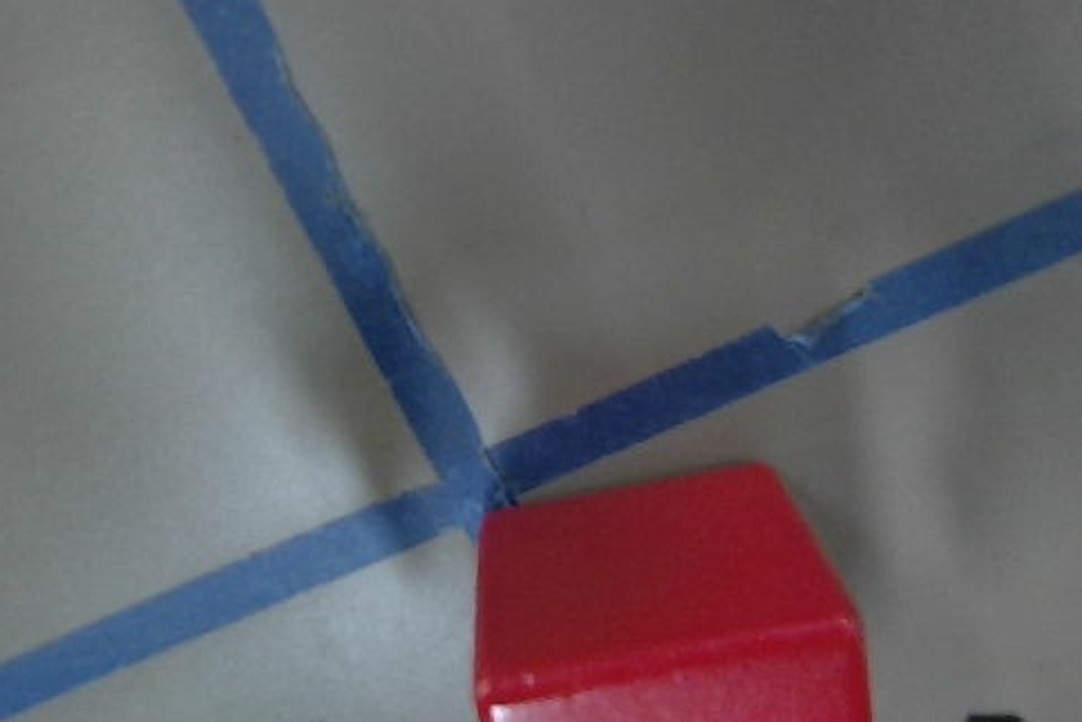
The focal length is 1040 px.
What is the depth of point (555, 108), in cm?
15.1
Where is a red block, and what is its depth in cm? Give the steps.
Location: (671, 665)
Edge pixels: (480, 710), (865, 680)
Size in pixels = √((865 - 480)² + (710 - 680)²) = 386 px
Real size ≈ 4.7 cm
Depth = focal length · real size / size in pixels = 1040 · 4.7 / 386 = 12.7 cm
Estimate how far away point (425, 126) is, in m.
0.152
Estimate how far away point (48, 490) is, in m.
0.168
